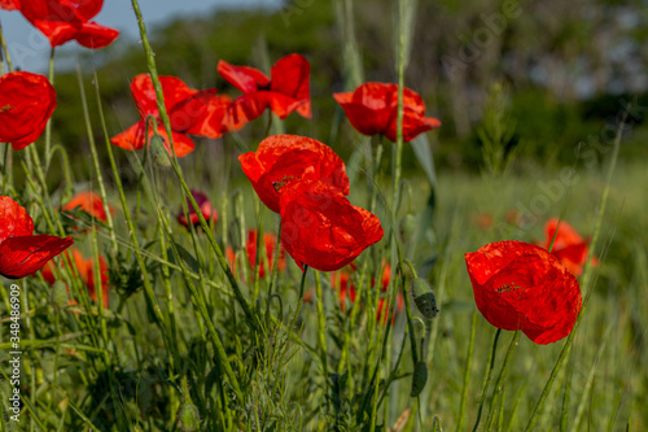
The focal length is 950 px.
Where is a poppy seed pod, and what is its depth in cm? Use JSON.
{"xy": [424, 299], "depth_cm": 47.2}
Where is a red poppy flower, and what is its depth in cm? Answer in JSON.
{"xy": [179, 113], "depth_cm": 55.3}
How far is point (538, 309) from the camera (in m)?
0.460
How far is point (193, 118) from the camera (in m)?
0.552
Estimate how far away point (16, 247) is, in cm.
45.6
